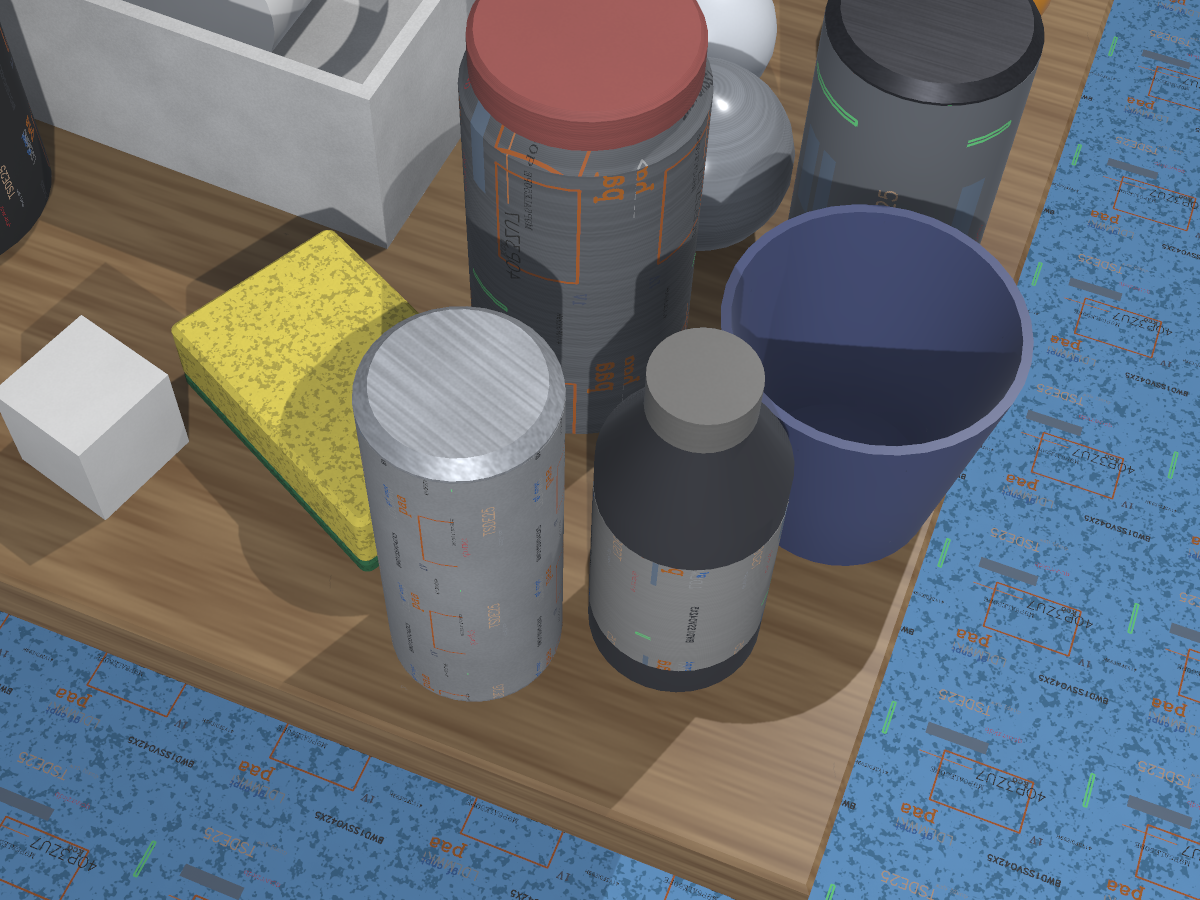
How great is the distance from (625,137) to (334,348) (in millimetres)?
144

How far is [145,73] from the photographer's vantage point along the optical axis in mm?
601

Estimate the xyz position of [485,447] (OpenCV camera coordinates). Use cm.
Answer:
(-2.8, -0.1, 42.1)

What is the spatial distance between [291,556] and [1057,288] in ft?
4.30

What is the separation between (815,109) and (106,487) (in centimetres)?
25.3

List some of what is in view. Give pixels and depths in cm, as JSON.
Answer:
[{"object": "bottle", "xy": [687, 515], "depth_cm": 45.4}, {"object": "jar", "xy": [586, 179], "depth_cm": 47.1}]

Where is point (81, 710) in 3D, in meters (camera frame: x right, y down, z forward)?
(-0.434, 0.218, 1.460)

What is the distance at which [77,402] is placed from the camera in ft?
1.77

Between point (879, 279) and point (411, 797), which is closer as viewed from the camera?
point (879, 279)

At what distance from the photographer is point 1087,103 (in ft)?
6.13

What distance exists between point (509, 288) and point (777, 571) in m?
0.13

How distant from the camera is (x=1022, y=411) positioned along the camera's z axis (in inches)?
64.91

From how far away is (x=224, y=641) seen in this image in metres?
0.54

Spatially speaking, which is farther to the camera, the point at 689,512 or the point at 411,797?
the point at 411,797

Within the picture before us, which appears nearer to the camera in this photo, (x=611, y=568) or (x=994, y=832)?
(x=611, y=568)

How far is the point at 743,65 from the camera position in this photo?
0.63m

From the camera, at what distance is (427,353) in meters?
0.43

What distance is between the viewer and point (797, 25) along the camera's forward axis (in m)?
0.69
